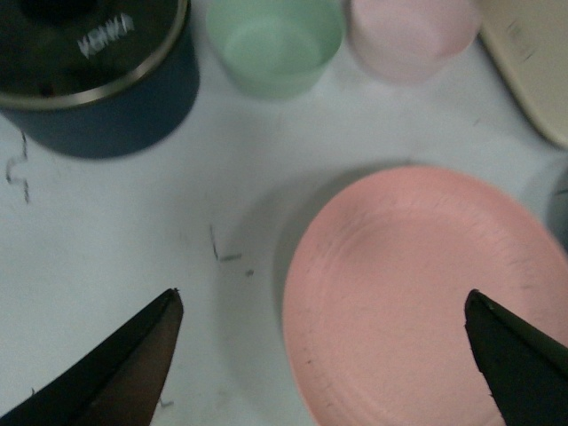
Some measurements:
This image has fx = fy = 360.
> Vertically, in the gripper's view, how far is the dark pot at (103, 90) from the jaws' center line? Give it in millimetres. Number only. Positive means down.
-29
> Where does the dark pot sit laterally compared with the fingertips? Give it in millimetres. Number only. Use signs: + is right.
-119
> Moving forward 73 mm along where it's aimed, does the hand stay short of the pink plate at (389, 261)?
yep
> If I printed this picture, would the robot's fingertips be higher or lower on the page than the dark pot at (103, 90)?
lower
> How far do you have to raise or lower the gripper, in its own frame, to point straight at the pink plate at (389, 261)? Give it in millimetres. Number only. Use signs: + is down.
97
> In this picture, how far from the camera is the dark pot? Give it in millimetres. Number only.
214
